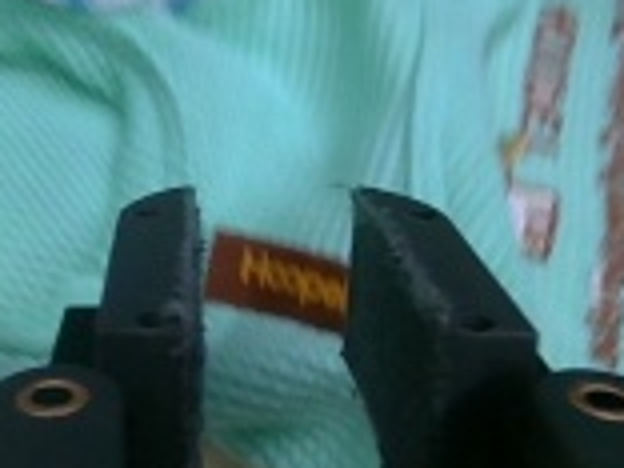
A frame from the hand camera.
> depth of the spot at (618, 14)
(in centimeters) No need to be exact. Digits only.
21
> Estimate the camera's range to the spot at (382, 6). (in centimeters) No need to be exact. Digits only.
17
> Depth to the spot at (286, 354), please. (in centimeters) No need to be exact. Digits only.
12
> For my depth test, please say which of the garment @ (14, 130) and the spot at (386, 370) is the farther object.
garment @ (14, 130)
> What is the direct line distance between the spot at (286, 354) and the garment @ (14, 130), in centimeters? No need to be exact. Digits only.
7
